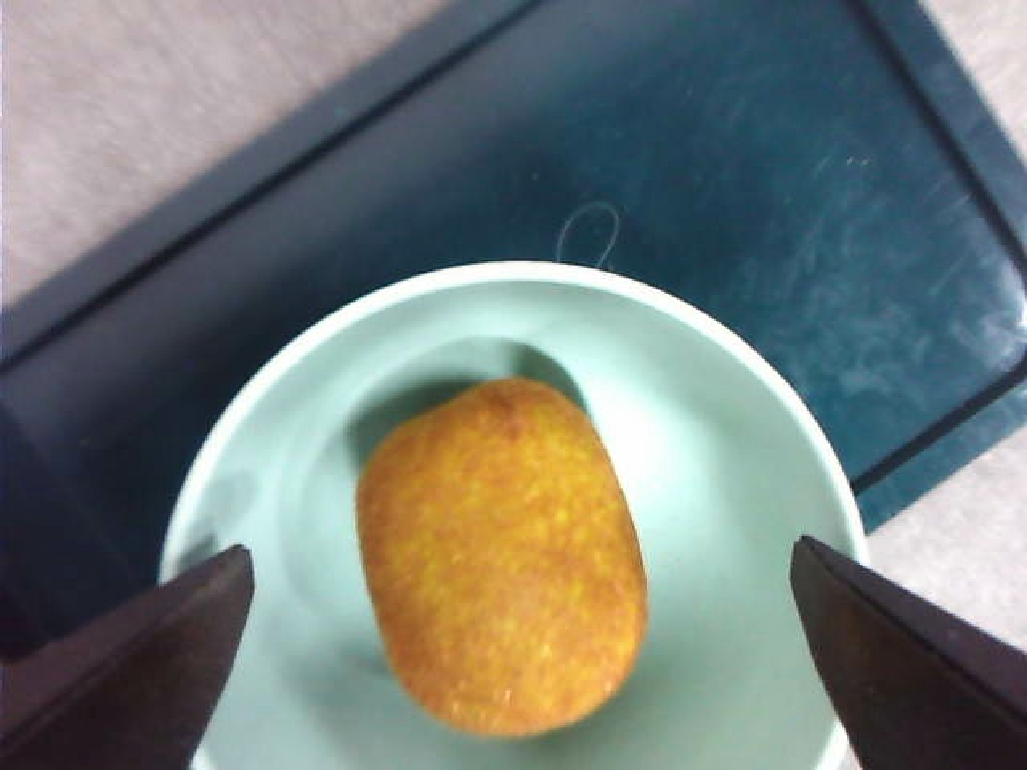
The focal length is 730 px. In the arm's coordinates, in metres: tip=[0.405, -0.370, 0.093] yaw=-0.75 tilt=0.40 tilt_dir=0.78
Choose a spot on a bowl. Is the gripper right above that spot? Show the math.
Bowl: pixel (729, 472)
Where the gripper would land: (529, 543)
Error right in the image ≈ 0.047 m
Error up in the image ≈ 0.011 m
Image right, in the arm's axes = (cos(yaw), sin(yaw)) = (cos(-0.75), sin(-0.75)) = (0.732, -0.682)
Image up, in the arm's axes = (-sin(yaw), cos(yaw)) = (0.682, 0.732)
Move = error right · image right + error up · image up = 0.047 · (0.732, -0.682) + 0.011 · (0.682, 0.732) = (0.042, -0.024) m
New position = tip + move = (0.405, -0.370) + (0.042, -0.024) = (0.447, -0.394) m
Length of the move = √(0.042² + (-0.024)²) = 0.048 m
Lined up (within 0.02 m)? 0.048 ≥ 0.02, so no
